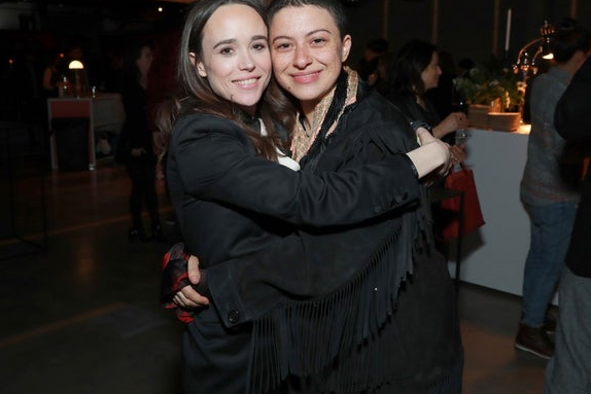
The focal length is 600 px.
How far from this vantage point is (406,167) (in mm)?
1247

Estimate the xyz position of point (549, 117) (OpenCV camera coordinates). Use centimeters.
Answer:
(123, -38, 290)

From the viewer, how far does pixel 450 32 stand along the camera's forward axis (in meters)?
12.1

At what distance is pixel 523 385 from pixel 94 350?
7.29 ft

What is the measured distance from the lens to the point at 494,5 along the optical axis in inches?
448

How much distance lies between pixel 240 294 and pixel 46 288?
3.25 metres

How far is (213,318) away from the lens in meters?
1.43

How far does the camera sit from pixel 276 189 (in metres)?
1.21

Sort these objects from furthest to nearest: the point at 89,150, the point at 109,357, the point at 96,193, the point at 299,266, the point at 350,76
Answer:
the point at 89,150 > the point at 96,193 > the point at 109,357 > the point at 350,76 > the point at 299,266

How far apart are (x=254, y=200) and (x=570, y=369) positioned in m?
1.22

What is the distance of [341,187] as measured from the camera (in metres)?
1.22

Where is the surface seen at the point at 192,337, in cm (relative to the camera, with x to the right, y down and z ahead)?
(-26, 36, 151)

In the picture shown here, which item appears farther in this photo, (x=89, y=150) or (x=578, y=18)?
(x=578, y=18)

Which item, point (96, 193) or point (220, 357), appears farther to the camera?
point (96, 193)

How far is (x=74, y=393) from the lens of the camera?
2.82 m

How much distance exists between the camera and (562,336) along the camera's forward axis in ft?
6.08

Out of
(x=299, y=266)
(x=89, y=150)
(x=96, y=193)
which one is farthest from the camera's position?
(x=89, y=150)

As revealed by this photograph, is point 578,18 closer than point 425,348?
No

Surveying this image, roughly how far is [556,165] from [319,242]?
2.11 m

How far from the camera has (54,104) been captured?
27.3ft

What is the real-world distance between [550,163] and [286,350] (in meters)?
2.16

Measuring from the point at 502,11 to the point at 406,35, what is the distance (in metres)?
2.20

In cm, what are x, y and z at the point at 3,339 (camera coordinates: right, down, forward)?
(-165, 81, 335)
